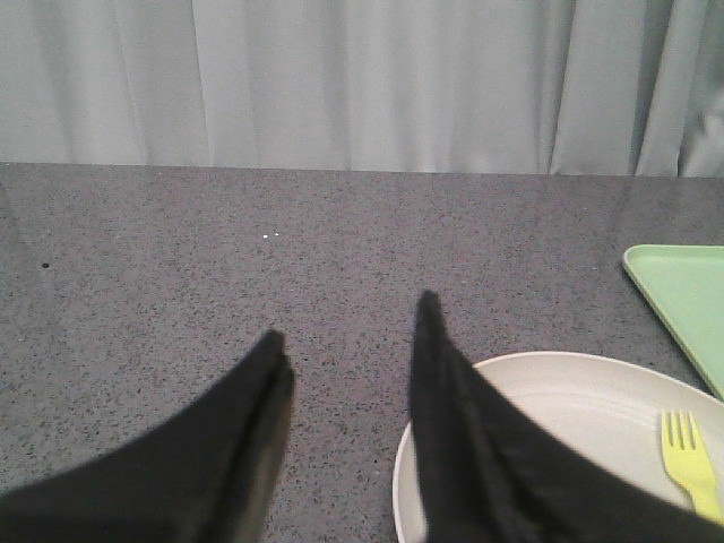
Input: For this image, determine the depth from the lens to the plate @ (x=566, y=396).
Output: 371 millimeters
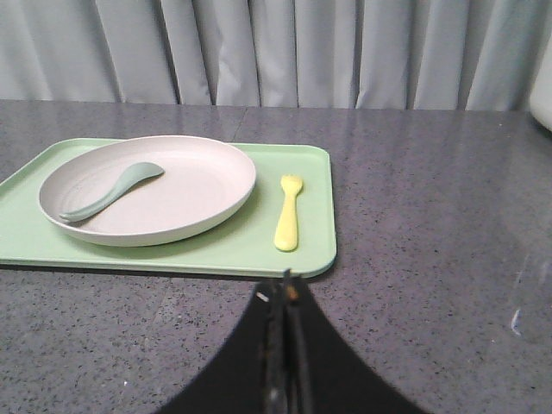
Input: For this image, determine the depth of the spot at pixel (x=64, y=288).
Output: 355 millimeters
